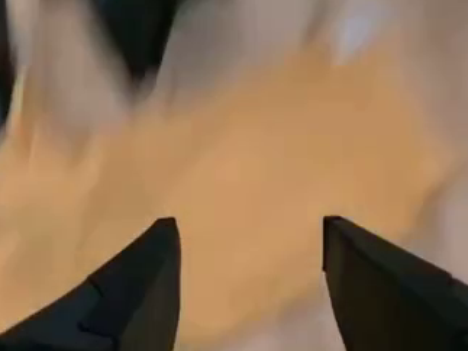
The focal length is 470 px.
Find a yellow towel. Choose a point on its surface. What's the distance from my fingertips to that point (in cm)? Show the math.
Where the fingertips would meet: at (257, 245), depth: about 10.9 cm
Yellow towel: at (306, 144), depth: about 41.0 cm
Ahead = object depth - fingertip depth = 41.0 - 10.9 = 30.1 cm
Right of the fingertips: about 7.2 cm
Down from the fingertips: about -3.7 cm
Distance = sqrt(ahead^2 + right^2 + down^2) = sqrt(30.1^2 + 7.2^2 + (-3.7)^2) = 31.2 cm
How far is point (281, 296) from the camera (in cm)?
38.0
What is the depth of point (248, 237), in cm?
39.0
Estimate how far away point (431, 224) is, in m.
0.395
